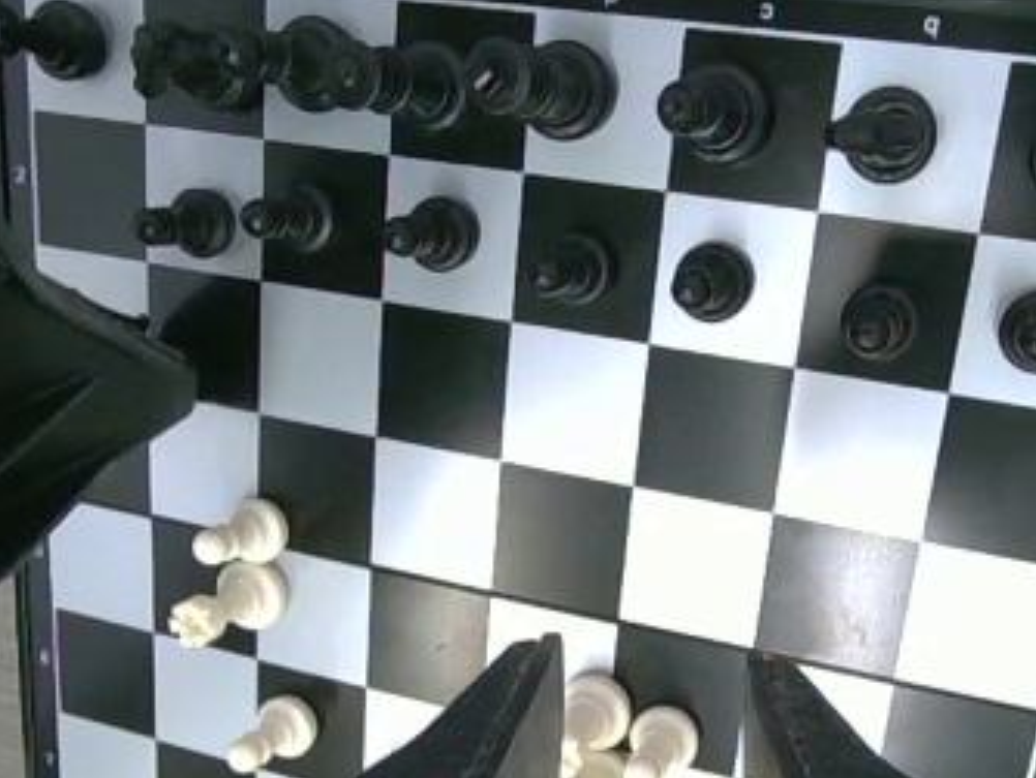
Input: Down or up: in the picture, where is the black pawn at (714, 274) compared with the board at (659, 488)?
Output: up
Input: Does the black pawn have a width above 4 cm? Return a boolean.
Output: false
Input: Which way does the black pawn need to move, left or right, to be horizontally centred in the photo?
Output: left
